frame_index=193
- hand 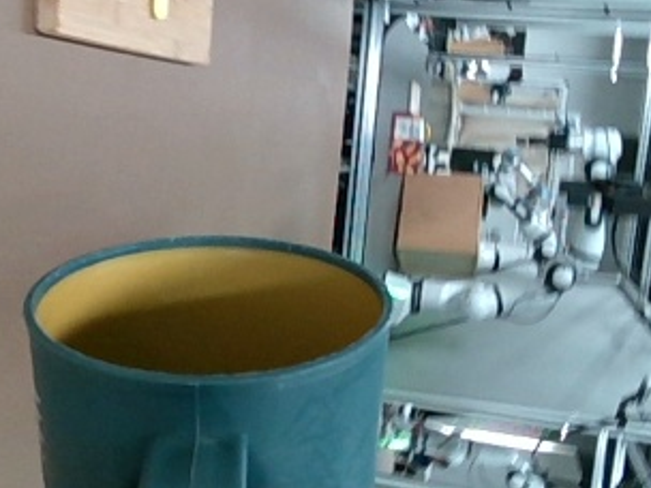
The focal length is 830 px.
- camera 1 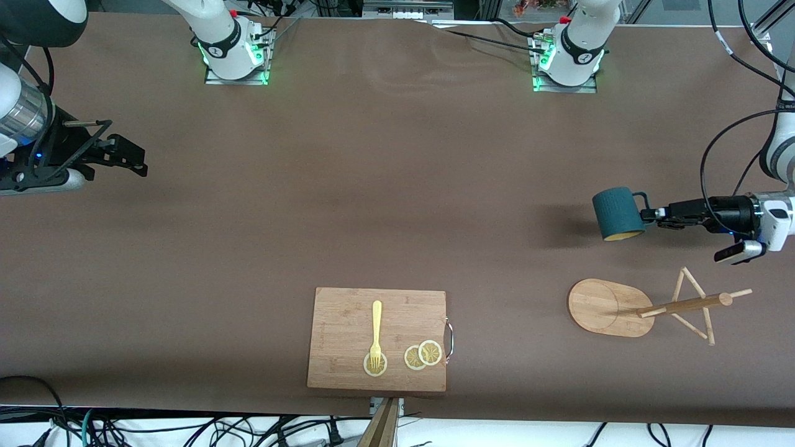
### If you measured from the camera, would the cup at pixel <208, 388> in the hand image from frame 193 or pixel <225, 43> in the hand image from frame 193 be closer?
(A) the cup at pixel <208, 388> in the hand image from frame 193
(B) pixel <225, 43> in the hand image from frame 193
(A)

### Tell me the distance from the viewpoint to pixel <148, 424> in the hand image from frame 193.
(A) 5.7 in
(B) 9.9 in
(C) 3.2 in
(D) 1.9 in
(A)

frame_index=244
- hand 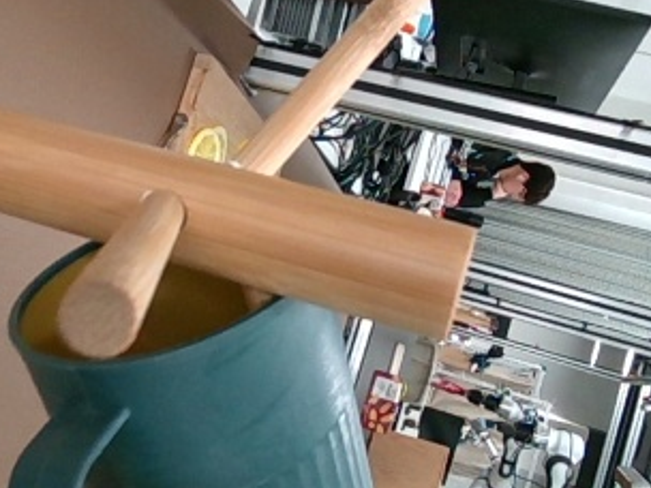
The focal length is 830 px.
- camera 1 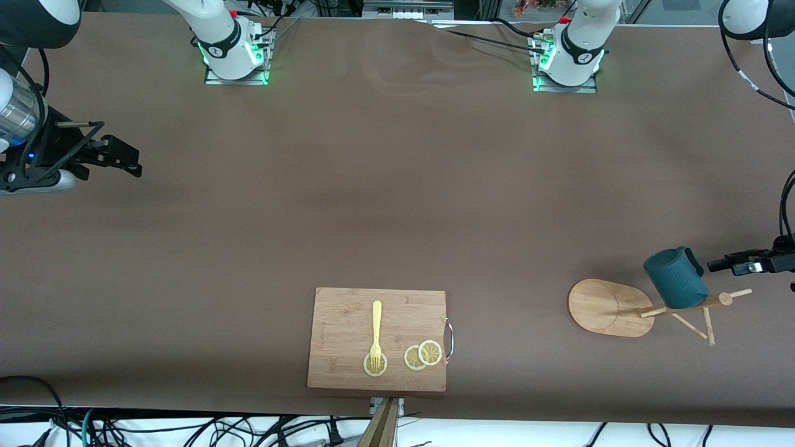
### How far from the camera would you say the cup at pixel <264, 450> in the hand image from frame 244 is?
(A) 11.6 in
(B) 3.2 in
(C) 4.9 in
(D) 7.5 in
(D)

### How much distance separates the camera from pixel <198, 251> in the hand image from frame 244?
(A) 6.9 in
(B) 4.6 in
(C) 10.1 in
(A)

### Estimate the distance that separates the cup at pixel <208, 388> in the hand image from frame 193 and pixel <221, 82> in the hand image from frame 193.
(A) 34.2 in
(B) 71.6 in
(A)

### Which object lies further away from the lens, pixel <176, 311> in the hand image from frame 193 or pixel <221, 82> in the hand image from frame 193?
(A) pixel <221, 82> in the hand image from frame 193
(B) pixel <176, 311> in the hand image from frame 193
(A)

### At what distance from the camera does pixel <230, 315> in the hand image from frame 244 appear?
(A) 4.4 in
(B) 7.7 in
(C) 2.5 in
(B)

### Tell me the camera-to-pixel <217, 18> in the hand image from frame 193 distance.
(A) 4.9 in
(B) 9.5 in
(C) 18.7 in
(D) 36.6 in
(D)

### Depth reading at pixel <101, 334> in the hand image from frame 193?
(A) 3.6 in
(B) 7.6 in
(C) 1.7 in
(B)

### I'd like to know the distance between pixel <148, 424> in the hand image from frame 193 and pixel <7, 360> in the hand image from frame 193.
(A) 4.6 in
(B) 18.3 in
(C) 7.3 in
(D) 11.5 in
(B)

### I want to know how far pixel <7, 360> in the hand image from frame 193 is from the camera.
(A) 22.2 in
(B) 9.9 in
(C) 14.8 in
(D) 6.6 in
(A)

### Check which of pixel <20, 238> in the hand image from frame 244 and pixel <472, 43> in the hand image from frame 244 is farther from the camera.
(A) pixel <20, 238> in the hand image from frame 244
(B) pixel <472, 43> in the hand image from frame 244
(B)

